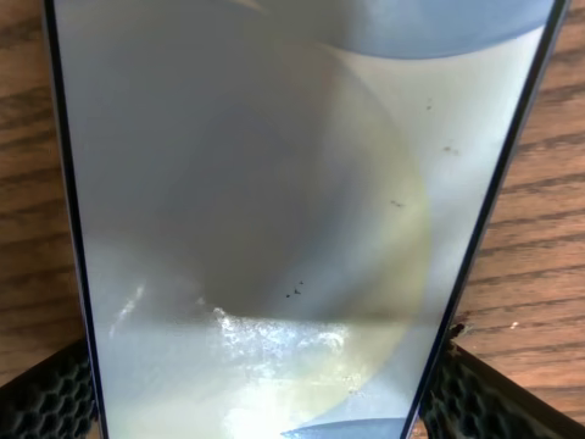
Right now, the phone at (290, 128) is 5.9 cm from the gripper tips.
